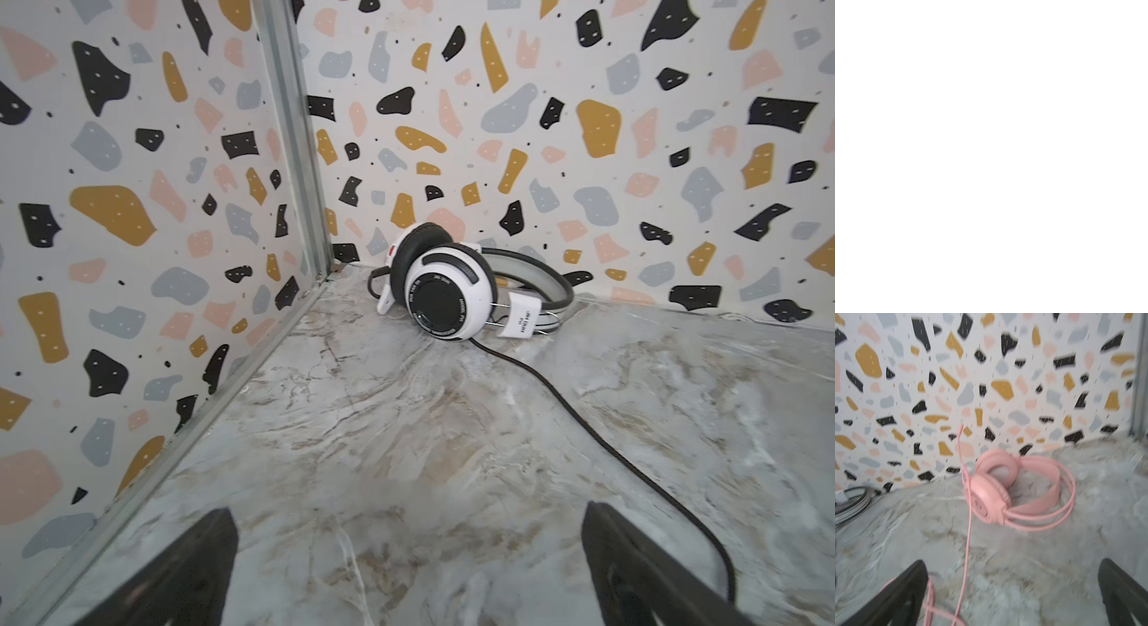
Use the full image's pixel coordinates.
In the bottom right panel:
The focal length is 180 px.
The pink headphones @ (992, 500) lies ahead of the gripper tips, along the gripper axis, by 19.8 centimetres.
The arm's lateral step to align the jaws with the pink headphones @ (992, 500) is 3.5 centimetres to the left.
